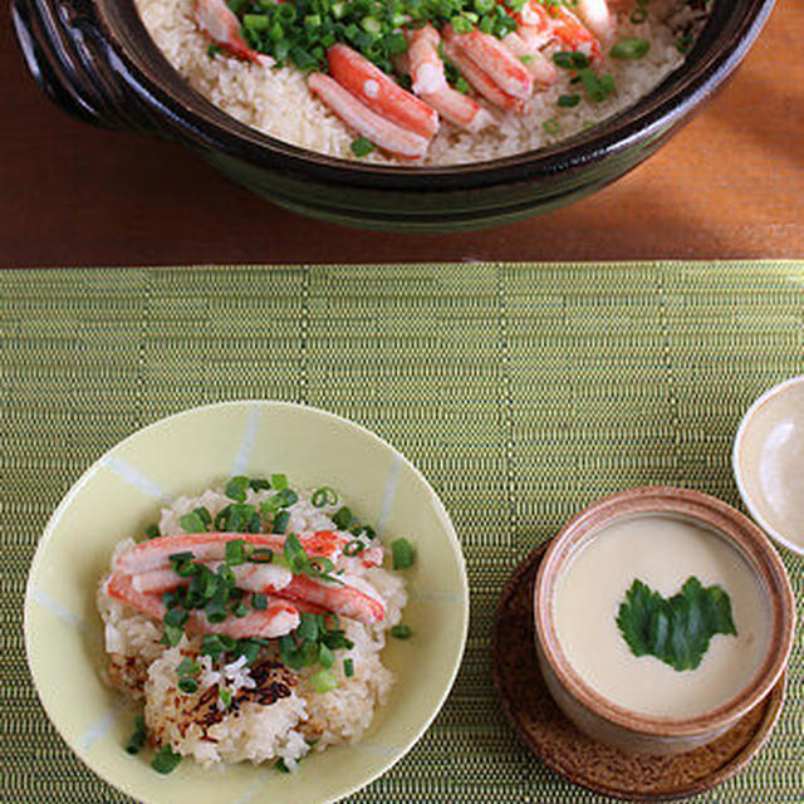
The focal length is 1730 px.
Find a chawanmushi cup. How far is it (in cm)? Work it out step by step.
Pixel: (640, 722)
Endpoints: (607, 743), (715, 499)
Span in the image = √((715 - 607)² + (743 - 499)²) = 267 px
True span ≈ 8.9 cm
Depth = focal length × true span / span in the image = 1730 × 8.9 / 267 = 57.7 cm
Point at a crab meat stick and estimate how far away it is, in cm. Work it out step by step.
Pixel: (367, 119)
Endpoints: (307, 79), (421, 157)
Span in the image = √((421 - 307)² + (157 - 79)²) = 138 px
True span ≈ 5.4 cm
Depth = focal length × true span / span in the image = 1730 × 5.4 / 138 = 67.7 cm
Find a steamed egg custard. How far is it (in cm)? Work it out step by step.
Pixel: (647, 592)
Endpoints: (567, 567), (758, 665)
Span in the image = √((758 - 567)² + (665 - 567)²) = 215 px
True span ≈ 7.3 cm
Depth = focal length × true span / span in the image = 1730 × 7.3 / 215 = 58.7 cm
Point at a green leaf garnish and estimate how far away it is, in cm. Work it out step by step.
Pixel: (675, 622)
Endpoints: (618, 626), (731, 618)
Span in the image = √((731 - 618)² + (626 - 618)²) = 113 px
True span ≈ 3.8 cm
Depth = focal length × true span / span in the image = 1730 × 3.8 / 113 = 58.2 cm
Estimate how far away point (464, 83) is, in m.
0.69
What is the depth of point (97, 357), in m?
0.69
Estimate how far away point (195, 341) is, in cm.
69.0
